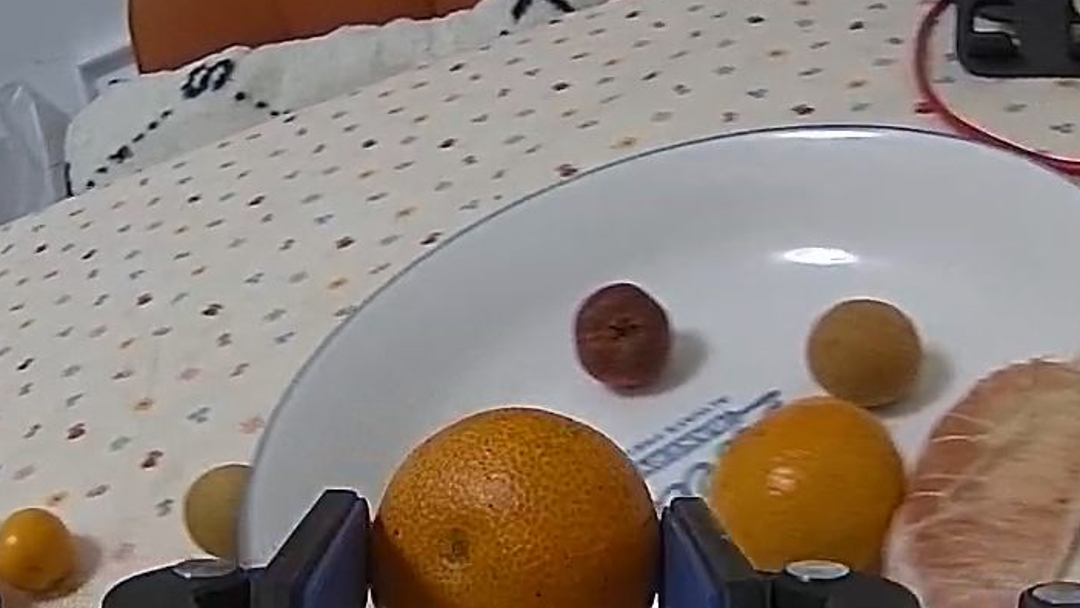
Which is at less depth: the dark red fruit seen at <622, 333> or the white plate seen at <1073, 214>? Answer in a sentence.
That would be the white plate.
Estimate the dark red fruit seen at <622, 333>'s real width, not how big it looks in the image. Answer in a sentence.
I'd say 0.025 m.
The brown longan seen at <865, 353> or the peeled pomelo segment seen at <1003, 484>: which one is nearer the camera? Answer in a sentence.
I'd say the peeled pomelo segment.
